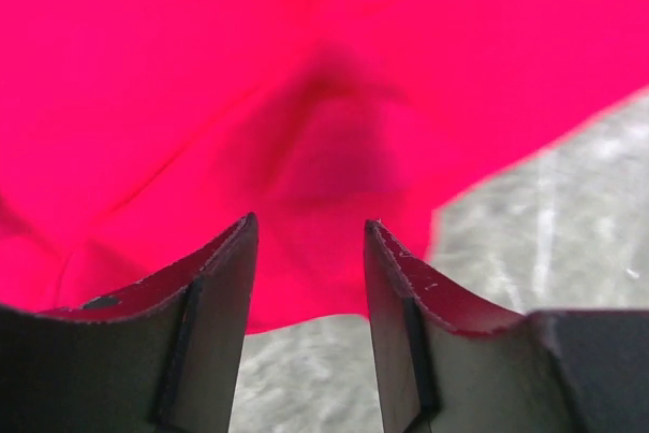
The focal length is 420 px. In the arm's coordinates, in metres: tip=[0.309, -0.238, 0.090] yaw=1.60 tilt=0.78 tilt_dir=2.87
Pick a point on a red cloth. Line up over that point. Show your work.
Red cloth: pixel (322, 75)
Where the gripper would land: (276, 192)
Gap right in the image ≈ 0.022 m
Gap up in the image ≈ 0.060 m
Image right, in the arm's axes = (cos(yaw), sin(yaw)) = (cos(1.60), sin(1.60)) = (-0.029, 1.000)
Image up, in the arm's axes = (-sin(yaw), cos(yaw)) = (-1.000, -0.029)
Move = gap right × image right + gap up × image up = 0.022 × (-0.029, 1.000) + 0.060 × (-1.000, -0.029) = (-0.061, 0.020) m
Goal = tip + move = (0.309, -0.238) + (-0.061, 0.020) = (0.248, -0.218) m
Length of the move = √((-0.061)² + 0.020²) = 0.064 m
Lined up already (within 0.02 m)? 0.064 ≥ 0.02, so no
